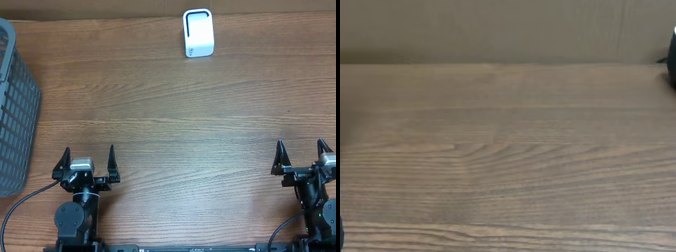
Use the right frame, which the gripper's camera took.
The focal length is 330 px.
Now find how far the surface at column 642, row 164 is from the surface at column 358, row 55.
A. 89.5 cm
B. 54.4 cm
B
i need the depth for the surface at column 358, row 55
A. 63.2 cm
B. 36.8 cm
A
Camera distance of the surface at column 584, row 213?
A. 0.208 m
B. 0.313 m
B
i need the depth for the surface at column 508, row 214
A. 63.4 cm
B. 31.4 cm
B
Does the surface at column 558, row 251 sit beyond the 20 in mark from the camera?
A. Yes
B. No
B
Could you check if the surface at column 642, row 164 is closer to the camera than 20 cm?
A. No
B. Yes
A
